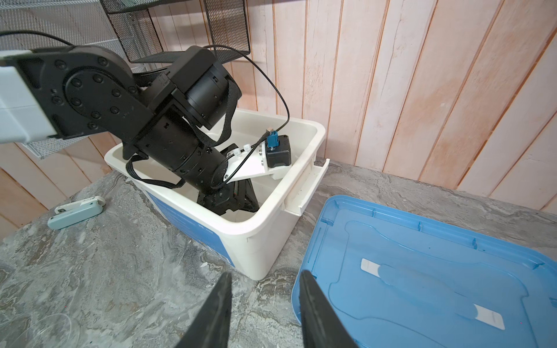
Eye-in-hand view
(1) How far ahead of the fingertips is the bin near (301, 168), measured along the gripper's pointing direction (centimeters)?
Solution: Along where the gripper points, the separation between its tips and the bin near (301, 168) is 16.3 centimeters.
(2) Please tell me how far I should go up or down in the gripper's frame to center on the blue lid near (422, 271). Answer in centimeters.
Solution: The up/down move of the end effector in its own frame that lines it up with the blue lid near (422, 271) is 17.7 centimeters down.
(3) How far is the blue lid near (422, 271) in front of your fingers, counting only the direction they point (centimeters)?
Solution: Along where the gripper points, the separation between its tips and the blue lid near (422, 271) is 13.7 centimeters.
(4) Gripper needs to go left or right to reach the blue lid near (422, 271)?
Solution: The blue lid near (422, 271) is positioned to the gripper's right.
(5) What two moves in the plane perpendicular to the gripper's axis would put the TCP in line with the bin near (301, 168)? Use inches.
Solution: The sideways and vertical offset from the gripper's axis to the bin near (301, 168) is 1.9 inches to the right and 0.9 inches down.
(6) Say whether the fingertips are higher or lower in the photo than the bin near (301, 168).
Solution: In the photo, the fingertips appear lower than the bin near (301, 168).
